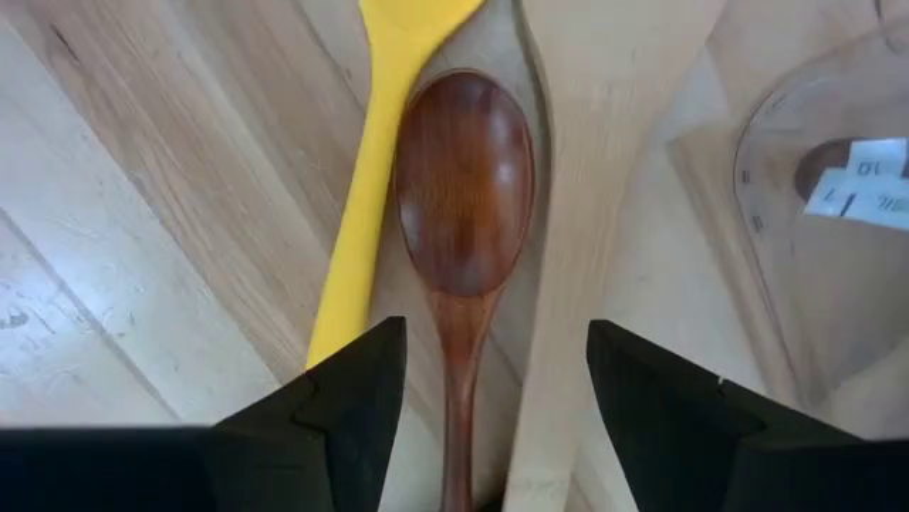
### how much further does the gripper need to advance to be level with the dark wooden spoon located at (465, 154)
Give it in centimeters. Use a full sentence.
Along where the gripper points, the separation between its tips and the dark wooden spoon located at (465, 154) is 3.4 centimeters.

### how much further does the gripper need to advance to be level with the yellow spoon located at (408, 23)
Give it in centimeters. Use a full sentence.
Along where the gripper points, the separation between its tips and the yellow spoon located at (408, 23) is 4.2 centimeters.

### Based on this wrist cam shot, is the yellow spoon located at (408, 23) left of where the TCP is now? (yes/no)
Yes.

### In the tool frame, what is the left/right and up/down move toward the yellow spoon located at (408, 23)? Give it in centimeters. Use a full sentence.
Aligning the claw with the yellow spoon located at (408, 23) in the gripper's own frame takes 2.3 centimeters to the left and 7.1 centimeters up.

